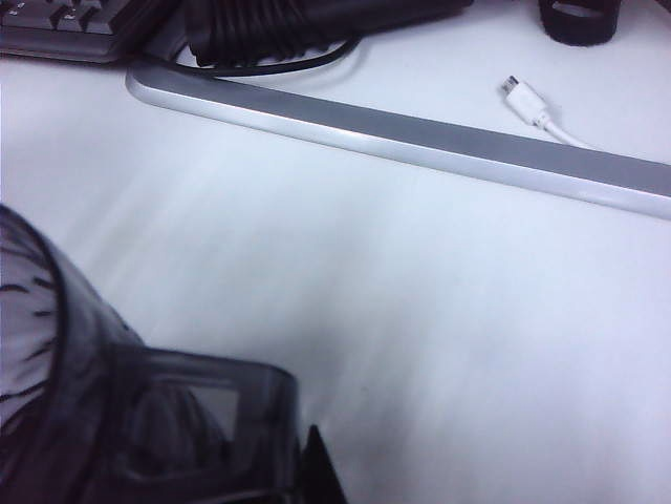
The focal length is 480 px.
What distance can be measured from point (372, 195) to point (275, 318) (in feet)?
0.216

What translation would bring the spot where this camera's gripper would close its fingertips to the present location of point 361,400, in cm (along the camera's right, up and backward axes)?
(1.5, -1.1, -5.7)

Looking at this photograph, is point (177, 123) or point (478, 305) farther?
point (177, 123)

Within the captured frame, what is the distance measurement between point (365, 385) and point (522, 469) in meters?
0.051

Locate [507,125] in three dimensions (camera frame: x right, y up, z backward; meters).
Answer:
(0.073, 0.054, -0.209)

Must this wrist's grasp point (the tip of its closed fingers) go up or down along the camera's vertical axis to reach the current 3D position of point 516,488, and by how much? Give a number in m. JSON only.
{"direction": "down", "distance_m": 0.029}

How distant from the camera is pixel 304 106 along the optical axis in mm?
226

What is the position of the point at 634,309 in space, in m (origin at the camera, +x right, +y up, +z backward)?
(0.097, -0.019, -0.158)

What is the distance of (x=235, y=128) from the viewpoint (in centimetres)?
23.3

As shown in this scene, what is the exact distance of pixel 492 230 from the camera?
0.599 feet

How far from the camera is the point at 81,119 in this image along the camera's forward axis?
24.9cm

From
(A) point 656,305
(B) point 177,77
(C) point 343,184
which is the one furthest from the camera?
(B) point 177,77

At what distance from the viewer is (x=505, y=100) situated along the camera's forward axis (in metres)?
0.217

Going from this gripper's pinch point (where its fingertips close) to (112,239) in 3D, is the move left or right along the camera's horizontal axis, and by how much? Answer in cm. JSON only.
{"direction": "left", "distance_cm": 8.8}

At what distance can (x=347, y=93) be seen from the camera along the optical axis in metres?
0.231

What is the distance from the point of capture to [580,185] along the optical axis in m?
0.185

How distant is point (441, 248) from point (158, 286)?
0.111 m

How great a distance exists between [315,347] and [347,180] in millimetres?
76

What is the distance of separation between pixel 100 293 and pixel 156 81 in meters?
0.118

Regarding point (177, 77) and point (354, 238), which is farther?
point (177, 77)

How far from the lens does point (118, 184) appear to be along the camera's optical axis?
0.221 meters

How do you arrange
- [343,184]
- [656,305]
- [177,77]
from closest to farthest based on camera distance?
[656,305] < [343,184] < [177,77]

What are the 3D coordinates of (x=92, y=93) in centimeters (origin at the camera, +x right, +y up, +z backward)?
(-13.4, 8.4, -25.9)

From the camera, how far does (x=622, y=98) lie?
0.686 feet

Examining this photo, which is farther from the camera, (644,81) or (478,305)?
(644,81)

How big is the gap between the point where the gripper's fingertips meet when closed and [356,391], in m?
0.061

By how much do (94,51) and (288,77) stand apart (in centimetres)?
10.0
